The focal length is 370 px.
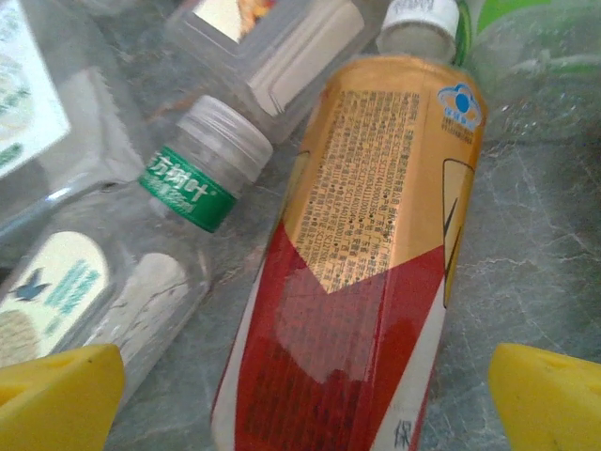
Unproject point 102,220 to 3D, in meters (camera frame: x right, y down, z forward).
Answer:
(-0.076, -0.001, 0.138)

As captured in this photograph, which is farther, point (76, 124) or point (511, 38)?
point (76, 124)

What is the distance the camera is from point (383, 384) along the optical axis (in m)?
0.098

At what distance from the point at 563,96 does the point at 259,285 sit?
0.129m

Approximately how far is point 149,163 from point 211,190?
0.095 feet

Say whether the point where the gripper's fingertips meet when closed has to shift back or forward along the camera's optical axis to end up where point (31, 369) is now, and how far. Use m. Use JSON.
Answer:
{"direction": "back", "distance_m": 0.018}

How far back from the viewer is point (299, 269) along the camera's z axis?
11.2 centimetres

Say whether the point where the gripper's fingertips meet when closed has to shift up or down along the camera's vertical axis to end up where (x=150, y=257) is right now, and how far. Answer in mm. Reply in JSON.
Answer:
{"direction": "up", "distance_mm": 22}

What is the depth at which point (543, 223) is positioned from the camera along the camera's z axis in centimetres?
16.0

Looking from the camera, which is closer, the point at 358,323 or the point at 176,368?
the point at 358,323

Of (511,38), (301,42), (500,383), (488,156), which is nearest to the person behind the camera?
(500,383)

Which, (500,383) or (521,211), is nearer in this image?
(500,383)

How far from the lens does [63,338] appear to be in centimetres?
12.8

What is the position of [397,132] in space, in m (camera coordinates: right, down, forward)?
(0.029, -0.028, 0.114)

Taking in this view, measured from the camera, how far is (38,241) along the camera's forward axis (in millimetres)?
140

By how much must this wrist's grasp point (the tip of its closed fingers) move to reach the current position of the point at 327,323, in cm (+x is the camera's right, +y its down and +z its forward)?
(0.6, -0.6, 1.1)

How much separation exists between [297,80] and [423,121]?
6.3 centimetres

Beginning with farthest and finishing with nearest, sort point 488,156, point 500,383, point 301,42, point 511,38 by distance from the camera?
point 488,156
point 301,42
point 511,38
point 500,383

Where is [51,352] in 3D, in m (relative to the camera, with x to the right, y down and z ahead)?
(-0.089, 0.046, 0.127)

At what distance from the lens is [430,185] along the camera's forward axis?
11.1 centimetres

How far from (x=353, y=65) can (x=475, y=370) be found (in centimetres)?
13.1

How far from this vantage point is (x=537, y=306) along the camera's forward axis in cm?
15.3

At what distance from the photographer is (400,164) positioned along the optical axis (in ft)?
0.364

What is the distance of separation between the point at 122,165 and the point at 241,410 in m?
0.109

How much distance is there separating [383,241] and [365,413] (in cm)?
4.7

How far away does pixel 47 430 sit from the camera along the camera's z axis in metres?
0.068

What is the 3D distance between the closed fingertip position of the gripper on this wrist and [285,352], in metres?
0.012
